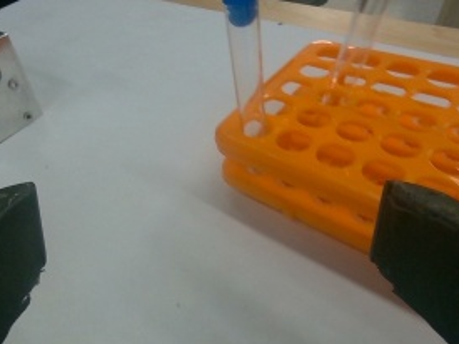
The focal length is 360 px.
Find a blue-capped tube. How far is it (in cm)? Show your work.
Location: (249, 37)
Edge pixels: (233, 68), (261, 66)
Size in pixels = √((261 - 233)² + (68 - 66)²) = 28 px
Actual size ≈ 1.3 cm
Distance from the camera = focal length · actual size / size in pixels = 360 · 1.3 / 28 = 16.7 cm
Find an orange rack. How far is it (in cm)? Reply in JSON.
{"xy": [428, 124], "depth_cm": 18.5}
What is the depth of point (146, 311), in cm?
18.7
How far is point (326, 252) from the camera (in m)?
0.195
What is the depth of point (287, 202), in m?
0.196
